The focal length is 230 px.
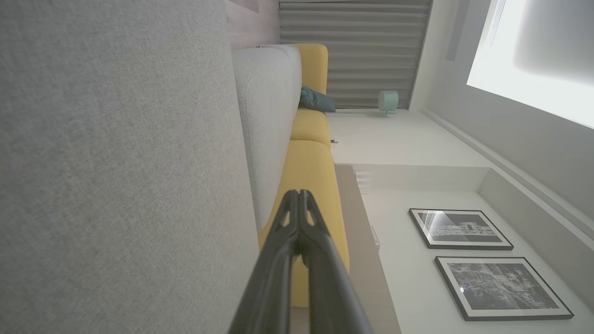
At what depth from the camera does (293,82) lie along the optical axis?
5.228 ft

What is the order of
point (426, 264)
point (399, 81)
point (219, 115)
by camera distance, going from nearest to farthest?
point (219, 115) < point (426, 264) < point (399, 81)

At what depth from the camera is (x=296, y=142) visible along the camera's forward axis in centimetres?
173.8

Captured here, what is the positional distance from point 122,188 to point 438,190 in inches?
102.30

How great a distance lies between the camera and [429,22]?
3046 millimetres

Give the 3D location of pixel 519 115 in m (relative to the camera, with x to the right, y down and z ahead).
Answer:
(2.081, -0.579, 2.018)

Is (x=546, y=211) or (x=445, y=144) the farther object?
(x=445, y=144)

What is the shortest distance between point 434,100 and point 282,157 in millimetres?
3345

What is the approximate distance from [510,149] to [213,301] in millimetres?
2871

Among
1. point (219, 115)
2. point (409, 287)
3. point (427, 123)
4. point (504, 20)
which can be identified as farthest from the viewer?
point (427, 123)

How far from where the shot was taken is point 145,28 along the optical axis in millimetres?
165

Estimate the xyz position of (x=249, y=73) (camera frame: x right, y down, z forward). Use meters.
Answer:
(-0.132, -0.288, 0.627)

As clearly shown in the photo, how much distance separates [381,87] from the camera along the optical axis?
142.65 inches

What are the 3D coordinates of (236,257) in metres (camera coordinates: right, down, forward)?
(-0.098, 0.131, 0.367)

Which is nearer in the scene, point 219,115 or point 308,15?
point 219,115

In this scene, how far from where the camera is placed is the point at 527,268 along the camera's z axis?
4.801 ft

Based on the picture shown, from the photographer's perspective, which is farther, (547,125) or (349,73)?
(349,73)

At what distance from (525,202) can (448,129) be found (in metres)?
1.463

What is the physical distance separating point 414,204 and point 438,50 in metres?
2.562

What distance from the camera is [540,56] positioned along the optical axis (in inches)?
70.03

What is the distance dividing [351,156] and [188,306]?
216.1cm

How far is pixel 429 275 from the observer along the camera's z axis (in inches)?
57.71

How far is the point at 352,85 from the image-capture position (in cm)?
364.8
